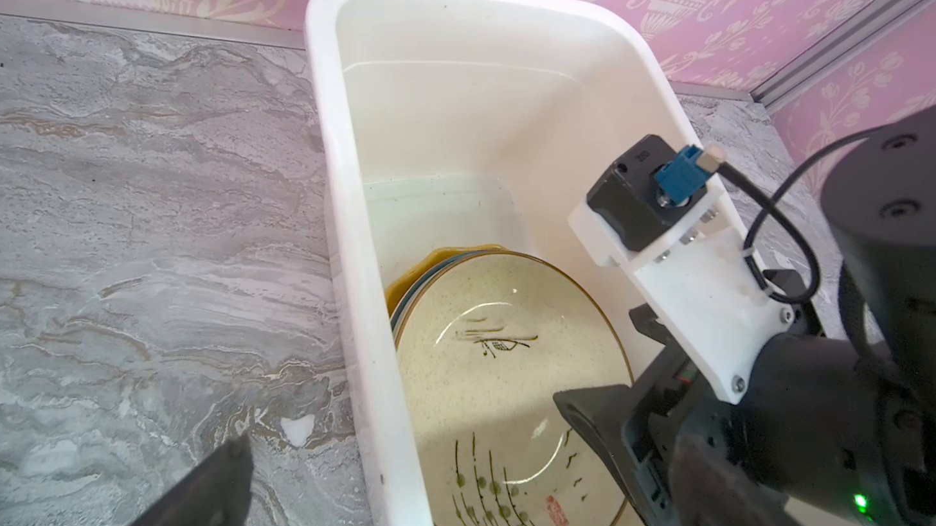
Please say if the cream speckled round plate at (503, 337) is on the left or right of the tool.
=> Right for the cream speckled round plate at (503, 337).
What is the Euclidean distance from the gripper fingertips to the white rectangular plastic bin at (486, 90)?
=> 272 millimetres from the fingertips.
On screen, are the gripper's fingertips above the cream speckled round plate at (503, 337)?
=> No.
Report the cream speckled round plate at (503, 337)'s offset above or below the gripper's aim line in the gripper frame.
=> Shift 127 millimetres down.
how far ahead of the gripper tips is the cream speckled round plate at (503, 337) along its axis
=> Approx. 180 millimetres.
